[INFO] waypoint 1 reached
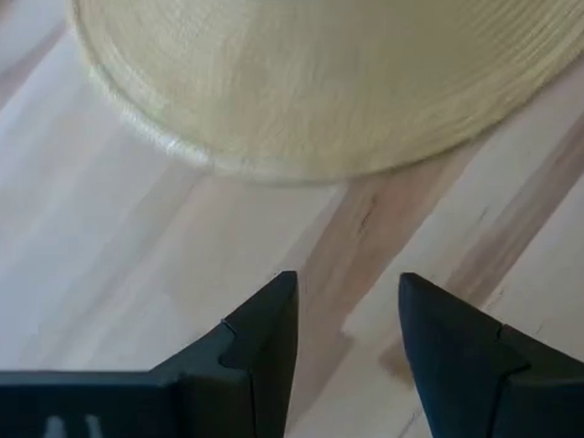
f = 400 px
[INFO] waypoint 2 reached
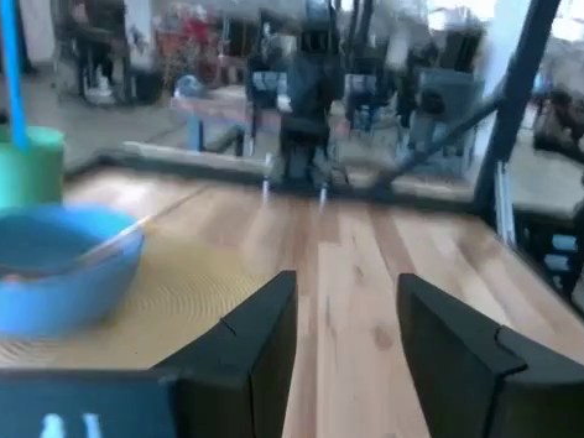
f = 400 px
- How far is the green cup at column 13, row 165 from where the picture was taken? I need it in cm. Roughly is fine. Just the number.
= 39
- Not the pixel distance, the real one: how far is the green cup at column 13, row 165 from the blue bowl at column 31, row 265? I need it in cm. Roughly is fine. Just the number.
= 10
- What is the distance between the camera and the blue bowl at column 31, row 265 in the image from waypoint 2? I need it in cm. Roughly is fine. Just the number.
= 38
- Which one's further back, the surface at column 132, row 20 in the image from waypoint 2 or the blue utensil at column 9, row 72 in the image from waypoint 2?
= surface at column 132, row 20 in the image from waypoint 2
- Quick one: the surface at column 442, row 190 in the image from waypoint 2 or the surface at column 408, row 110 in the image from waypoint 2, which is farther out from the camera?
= surface at column 408, row 110 in the image from waypoint 2
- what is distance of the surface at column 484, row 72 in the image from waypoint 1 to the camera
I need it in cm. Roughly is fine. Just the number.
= 20
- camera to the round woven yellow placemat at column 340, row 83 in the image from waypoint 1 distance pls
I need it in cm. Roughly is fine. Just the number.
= 22
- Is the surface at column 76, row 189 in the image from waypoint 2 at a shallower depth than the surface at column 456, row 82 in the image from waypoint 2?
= yes
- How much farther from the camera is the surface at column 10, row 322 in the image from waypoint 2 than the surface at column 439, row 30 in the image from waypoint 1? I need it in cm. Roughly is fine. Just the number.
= 7
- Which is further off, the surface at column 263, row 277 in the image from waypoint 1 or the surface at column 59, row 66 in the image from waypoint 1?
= surface at column 59, row 66 in the image from waypoint 1
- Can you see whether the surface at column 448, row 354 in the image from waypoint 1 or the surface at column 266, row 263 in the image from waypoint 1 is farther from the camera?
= surface at column 266, row 263 in the image from waypoint 1
